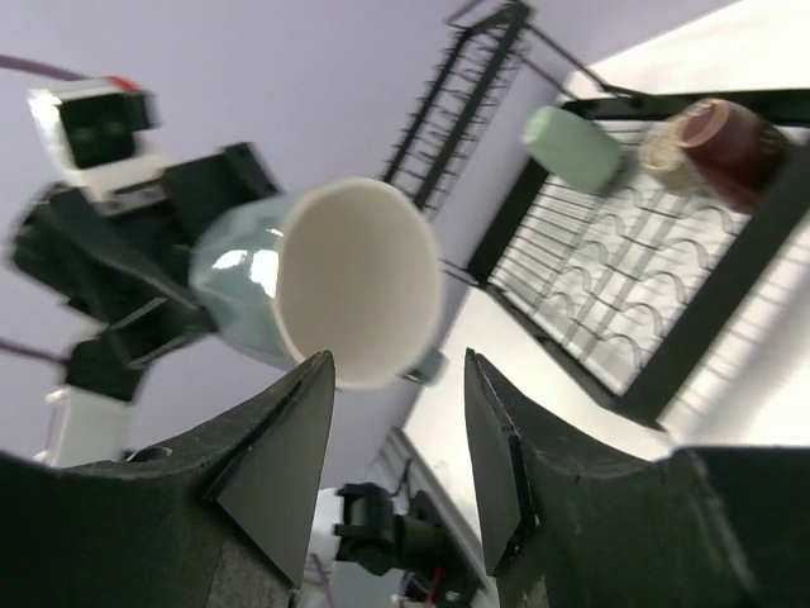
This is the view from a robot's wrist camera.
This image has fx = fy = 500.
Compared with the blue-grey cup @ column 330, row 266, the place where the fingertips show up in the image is lower.
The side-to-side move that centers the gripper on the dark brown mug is 247 mm to the right.
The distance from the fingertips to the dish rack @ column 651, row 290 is 413 mm.
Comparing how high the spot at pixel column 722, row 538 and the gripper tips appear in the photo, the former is lower.
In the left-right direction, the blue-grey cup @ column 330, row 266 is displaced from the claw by 30 mm to the left.
